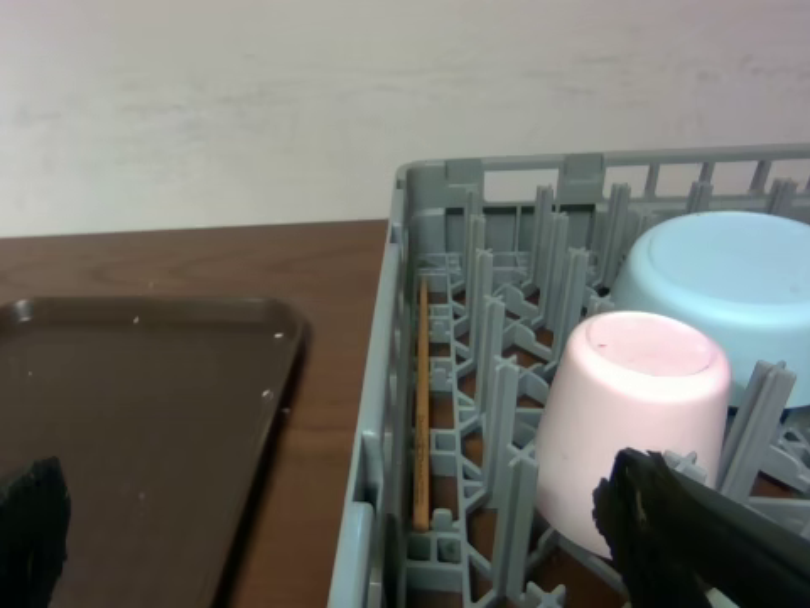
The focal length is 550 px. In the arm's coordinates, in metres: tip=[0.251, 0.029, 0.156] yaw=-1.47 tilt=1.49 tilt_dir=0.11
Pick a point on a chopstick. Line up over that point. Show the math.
Chopstick: pixel (421, 397)
Where the gripper would land: below the picture
Gap right in the picture ≈ 0.039 m
Gap up in the picture ≈ 0.196 m
Picture right, in the arm's axes = (cos(yaw), sin(yaw)) = (cos(-1.47), sin(-1.47)) = (0.101, -0.995)
Picture up, in the arm's axes = (-sin(yaw), cos(yaw)) = (0.995, 0.101)
Move = gap right × picture right + gap up × picture up = 0.039 × (0.101, -0.995) + 0.196 × (0.995, 0.101) = (0.199, -0.019) m
Goal = tip + move = (0.251, 0.029) + (0.199, -0.019) = (0.450, 0.010) m
Length of the move = √(0.199² + (-0.019)²) = 0.200 m
Lined up already (within 0.02 m)? 0.200 ≥ 0.02, so no
